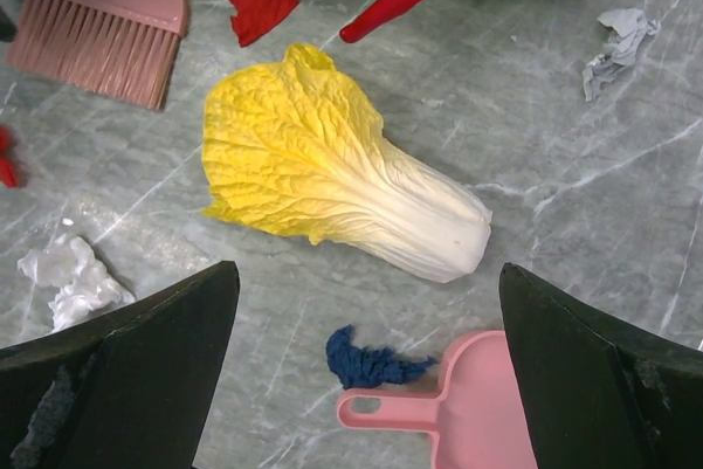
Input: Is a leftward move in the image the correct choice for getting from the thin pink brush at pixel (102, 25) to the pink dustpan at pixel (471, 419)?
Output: no
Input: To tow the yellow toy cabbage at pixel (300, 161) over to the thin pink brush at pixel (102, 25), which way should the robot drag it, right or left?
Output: left
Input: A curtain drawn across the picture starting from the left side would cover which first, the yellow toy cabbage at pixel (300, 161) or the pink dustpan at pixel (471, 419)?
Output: the yellow toy cabbage
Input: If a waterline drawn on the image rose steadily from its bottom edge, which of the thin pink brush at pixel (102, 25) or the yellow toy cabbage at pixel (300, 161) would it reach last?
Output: the thin pink brush
